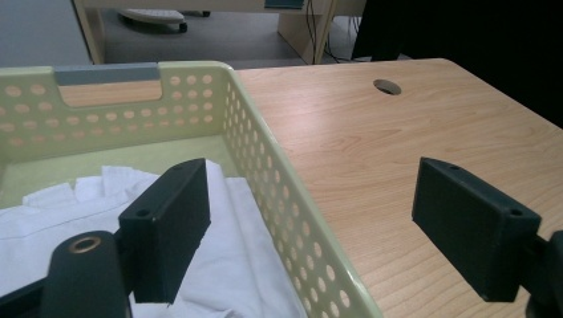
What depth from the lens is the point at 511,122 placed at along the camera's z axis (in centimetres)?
47.4

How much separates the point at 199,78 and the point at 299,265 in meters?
0.195

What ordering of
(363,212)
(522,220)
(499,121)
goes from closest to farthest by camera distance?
(522,220) → (363,212) → (499,121)

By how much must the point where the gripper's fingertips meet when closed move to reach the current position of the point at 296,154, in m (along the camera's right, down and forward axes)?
(0.007, -0.013, 0.215)

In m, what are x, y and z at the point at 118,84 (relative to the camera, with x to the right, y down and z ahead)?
(-0.206, -0.095, 0.362)

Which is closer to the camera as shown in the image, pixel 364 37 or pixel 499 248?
pixel 499 248

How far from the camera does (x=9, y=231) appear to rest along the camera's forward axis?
188 millimetres

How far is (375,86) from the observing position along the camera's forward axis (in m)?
0.480

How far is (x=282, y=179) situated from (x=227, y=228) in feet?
0.175

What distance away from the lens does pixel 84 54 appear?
125.4 centimetres

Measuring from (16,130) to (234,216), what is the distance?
0.200 m

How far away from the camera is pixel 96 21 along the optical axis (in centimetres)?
142.0

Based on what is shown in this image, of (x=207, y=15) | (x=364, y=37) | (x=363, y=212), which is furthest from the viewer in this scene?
(x=207, y=15)

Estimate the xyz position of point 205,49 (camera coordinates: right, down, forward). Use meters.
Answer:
(-0.463, -0.663, 1.735)

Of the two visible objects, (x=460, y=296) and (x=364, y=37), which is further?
(x=364, y=37)

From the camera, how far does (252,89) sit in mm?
411

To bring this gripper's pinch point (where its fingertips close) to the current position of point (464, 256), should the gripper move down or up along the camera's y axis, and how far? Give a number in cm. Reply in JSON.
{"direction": "down", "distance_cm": 2.0}

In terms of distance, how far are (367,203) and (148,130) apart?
234 millimetres

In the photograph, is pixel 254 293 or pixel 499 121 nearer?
pixel 254 293

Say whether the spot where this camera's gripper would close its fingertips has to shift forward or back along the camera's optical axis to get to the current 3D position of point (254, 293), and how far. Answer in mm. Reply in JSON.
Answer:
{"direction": "forward", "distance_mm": 67}

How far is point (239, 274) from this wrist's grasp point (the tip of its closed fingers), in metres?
0.106

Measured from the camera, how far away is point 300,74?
46.5cm

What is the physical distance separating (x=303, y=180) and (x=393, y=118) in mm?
201

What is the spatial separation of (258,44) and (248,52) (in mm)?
148

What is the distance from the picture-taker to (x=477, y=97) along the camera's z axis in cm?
52.1

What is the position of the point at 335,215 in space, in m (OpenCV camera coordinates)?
(0.051, 0.054, 0.277)

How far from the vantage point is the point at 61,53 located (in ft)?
4.010
